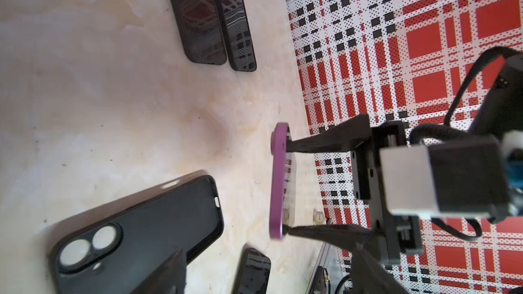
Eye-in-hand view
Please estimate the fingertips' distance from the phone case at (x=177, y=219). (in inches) 6.0
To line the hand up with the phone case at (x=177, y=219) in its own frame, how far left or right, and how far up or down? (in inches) 3.7 left, then 2.8 down
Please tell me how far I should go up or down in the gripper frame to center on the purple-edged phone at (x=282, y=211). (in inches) 1.0 down
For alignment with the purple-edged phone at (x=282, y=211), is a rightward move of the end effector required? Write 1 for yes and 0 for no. 1
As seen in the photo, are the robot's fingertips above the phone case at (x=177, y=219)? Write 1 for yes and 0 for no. 0
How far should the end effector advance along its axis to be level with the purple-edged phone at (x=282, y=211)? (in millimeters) 57
